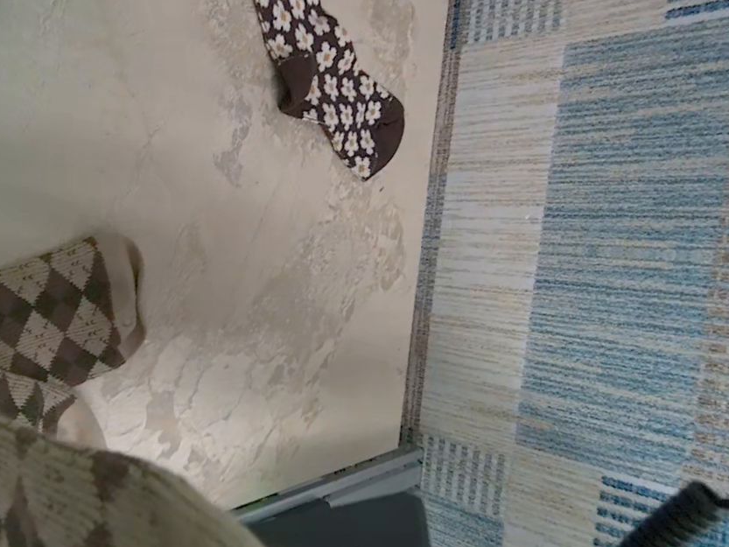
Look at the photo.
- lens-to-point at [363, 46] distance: 54.5 centimeters
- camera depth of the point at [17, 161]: 27.3 centimeters
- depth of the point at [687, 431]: 61.9 centimeters
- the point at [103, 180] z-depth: 31.9 centimeters
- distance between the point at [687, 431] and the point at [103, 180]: 56.0 centimeters
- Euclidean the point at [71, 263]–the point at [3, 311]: 4.6 centimeters
